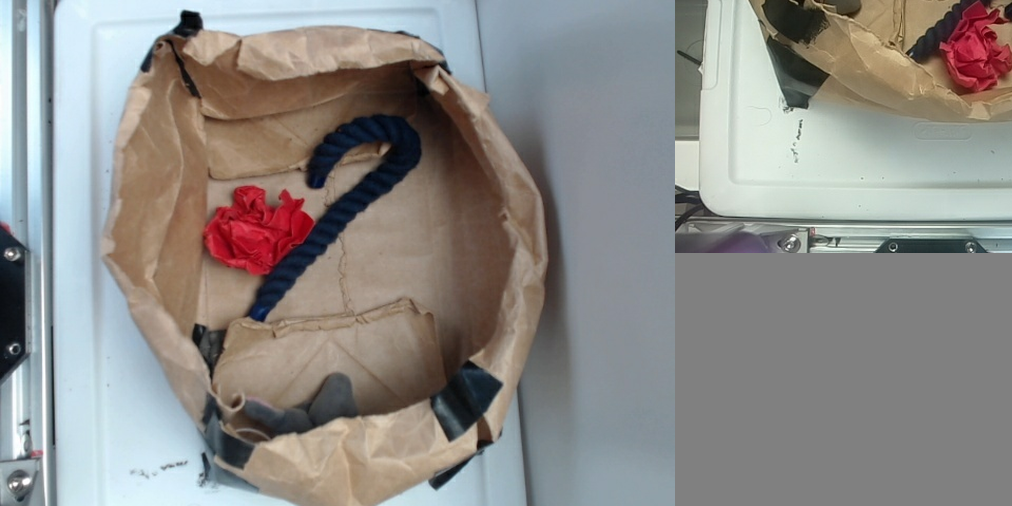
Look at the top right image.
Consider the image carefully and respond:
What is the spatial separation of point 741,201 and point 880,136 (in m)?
0.13

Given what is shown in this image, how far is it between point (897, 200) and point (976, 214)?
6.5 centimetres

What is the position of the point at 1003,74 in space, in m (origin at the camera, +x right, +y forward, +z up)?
(0.130, 0.268, 0.043)

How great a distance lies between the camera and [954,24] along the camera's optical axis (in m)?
0.26

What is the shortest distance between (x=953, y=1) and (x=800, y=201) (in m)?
0.21

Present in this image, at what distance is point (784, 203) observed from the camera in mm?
292

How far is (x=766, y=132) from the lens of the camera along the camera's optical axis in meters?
0.30

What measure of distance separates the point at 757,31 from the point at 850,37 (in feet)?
0.53

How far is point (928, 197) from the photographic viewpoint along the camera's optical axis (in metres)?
0.27

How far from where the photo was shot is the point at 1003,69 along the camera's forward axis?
26.4 centimetres

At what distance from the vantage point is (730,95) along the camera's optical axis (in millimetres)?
309

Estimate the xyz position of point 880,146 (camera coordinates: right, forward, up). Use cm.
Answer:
(3.0, 28.4, -1.7)

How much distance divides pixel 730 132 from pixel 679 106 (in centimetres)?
6.3

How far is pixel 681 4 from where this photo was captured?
33.7cm

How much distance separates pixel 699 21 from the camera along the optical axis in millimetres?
333

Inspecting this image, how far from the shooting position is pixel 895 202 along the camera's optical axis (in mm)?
278

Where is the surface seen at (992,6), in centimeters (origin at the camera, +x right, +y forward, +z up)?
(12.5, 27.6, 10.2)

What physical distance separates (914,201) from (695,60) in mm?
237
